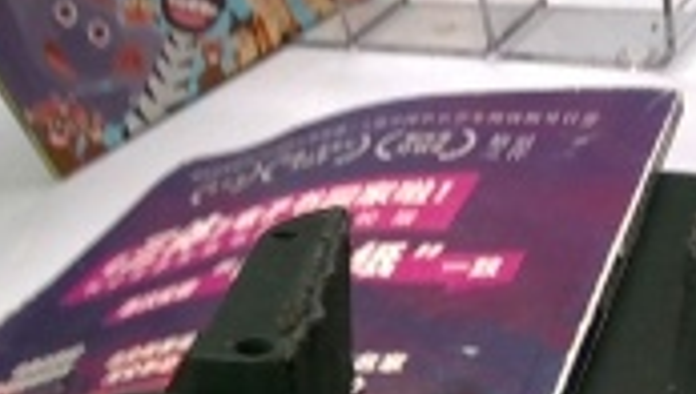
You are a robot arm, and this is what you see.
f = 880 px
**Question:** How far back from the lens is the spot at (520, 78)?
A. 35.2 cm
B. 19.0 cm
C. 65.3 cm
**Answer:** A

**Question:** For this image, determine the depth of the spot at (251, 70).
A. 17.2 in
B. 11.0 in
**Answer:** A

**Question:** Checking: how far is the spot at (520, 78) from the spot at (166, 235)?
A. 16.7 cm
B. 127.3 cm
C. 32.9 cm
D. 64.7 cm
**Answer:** A

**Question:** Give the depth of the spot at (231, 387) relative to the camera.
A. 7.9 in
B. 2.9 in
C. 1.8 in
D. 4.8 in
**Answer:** B

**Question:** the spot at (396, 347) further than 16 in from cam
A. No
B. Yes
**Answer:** A

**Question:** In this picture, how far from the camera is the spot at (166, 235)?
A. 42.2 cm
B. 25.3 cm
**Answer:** B

